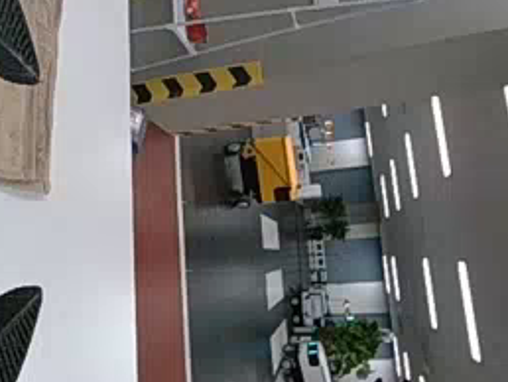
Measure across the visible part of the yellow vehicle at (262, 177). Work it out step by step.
Physical size ≈ 68.4 cm
Opposite edges: (258, 140), (266, 201)
Apparent size = √((266 - 258)² + (201 - 140)²) = 62 px
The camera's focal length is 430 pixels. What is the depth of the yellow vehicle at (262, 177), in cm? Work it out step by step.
Distance = focal length · physical size / apparent size = 430 · 68.4 / 62 = 474.4 cm
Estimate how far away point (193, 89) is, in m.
2.333
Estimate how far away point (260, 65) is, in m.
2.212
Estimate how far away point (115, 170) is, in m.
0.568
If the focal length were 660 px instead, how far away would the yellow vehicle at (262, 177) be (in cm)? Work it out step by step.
Distance = focal length · physical size / apparent size = 660 · 68.4 / 62 = 728.1 cm
